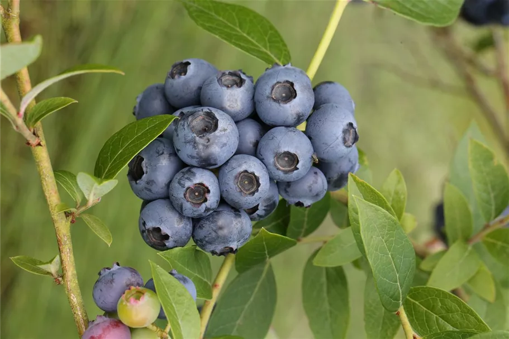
Input: Tell me how wide the blueberry near (205, 137) is.
Output: 1.7 cm
Input: teleop here, will the cluster of blueberry near (238, 152) fit between the pads at 8 cm open?
(1) No
(2) Yes
Output: 2
Input: Measure the width of the green unripe berry near (138, 307) from the image.
Output: 1.1 cm
Input: Need depth of the blueberry near (205, 137) from the camera.
(1) 9.2 cm
(2) 18.7 cm
Output: 2
Input: What does the green leaf near (386, 253) measure across?
Output: 1.3 cm
